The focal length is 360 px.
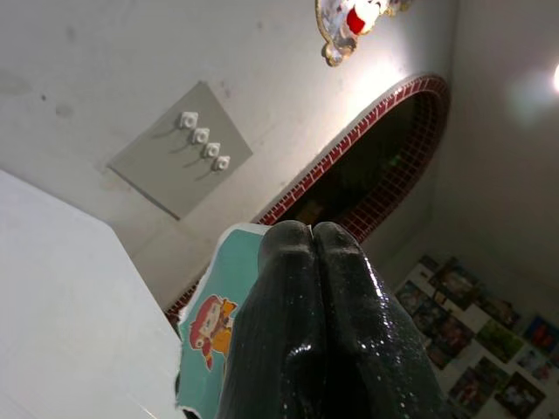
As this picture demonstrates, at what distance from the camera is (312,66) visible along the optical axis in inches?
41.23

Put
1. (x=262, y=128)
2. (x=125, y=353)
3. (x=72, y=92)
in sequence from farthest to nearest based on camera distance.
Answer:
(x=262, y=128) → (x=72, y=92) → (x=125, y=353)

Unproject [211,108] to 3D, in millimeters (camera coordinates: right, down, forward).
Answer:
(-178, -261, 902)

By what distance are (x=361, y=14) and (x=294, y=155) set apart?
48.4cm

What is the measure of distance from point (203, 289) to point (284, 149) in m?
1.068

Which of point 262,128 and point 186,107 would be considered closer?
point 186,107

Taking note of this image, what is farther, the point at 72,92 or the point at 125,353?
the point at 72,92

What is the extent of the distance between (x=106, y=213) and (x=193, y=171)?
245mm

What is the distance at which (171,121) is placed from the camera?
853 millimetres

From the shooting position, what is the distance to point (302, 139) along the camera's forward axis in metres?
1.230

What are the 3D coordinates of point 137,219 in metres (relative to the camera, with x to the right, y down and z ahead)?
(-0.388, 0.025, 0.951)

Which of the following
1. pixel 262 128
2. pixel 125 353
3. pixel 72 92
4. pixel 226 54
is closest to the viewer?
pixel 125 353

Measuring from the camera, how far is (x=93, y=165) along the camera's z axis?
80.4 cm

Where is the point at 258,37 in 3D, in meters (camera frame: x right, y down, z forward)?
(-0.055, -0.432, 0.876)

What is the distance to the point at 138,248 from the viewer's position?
1.007 m

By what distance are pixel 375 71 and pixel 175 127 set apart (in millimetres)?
766

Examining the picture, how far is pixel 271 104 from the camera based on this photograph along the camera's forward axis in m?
1.026

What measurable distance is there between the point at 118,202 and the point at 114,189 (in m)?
0.040

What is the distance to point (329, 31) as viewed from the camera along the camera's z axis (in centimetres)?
98.7

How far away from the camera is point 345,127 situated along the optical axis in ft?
4.435

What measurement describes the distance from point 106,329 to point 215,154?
600mm

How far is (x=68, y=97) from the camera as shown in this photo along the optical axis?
701 millimetres
